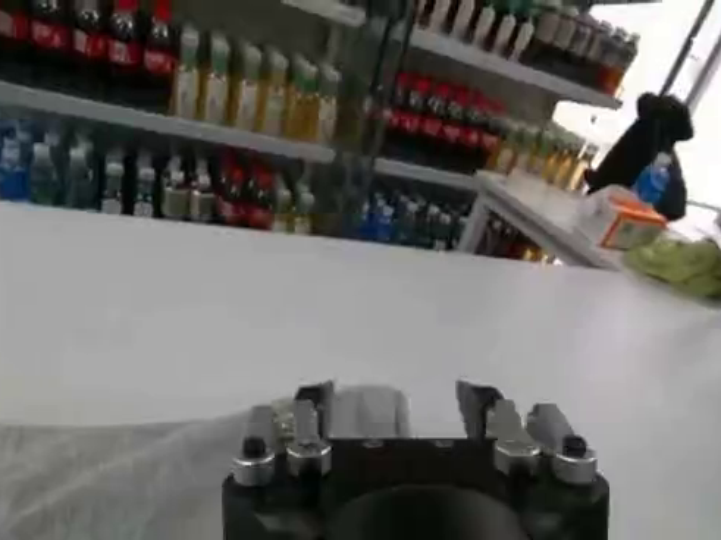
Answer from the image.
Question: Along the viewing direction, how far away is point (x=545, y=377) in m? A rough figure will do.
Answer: 0.5

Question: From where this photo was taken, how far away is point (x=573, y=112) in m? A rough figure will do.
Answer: 2.0

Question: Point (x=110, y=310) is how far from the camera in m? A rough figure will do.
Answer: 0.4

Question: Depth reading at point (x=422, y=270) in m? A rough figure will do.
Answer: 0.6

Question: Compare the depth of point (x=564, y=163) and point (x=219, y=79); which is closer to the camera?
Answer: point (x=219, y=79)

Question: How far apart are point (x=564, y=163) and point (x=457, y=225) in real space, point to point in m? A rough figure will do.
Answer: 0.4

